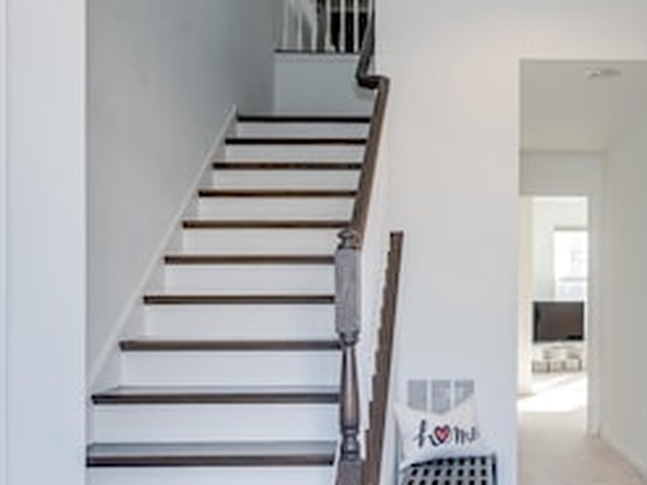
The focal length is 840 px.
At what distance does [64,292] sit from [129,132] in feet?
7.40

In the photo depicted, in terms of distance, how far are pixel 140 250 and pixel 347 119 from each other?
194 cm

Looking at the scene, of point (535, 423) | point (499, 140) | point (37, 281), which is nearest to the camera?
point (37, 281)

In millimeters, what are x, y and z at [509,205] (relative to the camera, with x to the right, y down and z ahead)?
(974, -194, 4301)

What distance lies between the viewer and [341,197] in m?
4.40

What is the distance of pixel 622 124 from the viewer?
581 cm

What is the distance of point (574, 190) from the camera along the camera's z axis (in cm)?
731

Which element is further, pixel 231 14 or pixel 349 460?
pixel 231 14

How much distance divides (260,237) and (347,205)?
0.46 m

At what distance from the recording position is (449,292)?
14.2 ft

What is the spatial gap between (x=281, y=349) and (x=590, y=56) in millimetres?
2216

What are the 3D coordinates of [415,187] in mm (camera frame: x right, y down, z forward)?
(490, -282, 4378)

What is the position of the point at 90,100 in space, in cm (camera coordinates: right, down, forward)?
(-84, -52, 353)

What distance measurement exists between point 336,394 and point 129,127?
146cm

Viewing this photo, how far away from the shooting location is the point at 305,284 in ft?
13.0

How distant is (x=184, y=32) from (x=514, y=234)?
75.5 inches

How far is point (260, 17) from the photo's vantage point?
594 cm

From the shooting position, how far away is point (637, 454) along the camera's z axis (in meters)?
5.33

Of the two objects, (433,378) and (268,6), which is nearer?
(433,378)

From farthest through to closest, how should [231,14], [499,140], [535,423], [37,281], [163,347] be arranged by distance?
[535,423] → [231,14] → [499,140] → [163,347] → [37,281]

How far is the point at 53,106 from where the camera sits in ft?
5.55

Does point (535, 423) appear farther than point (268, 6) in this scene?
Yes

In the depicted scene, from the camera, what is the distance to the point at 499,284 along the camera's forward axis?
4.27 metres
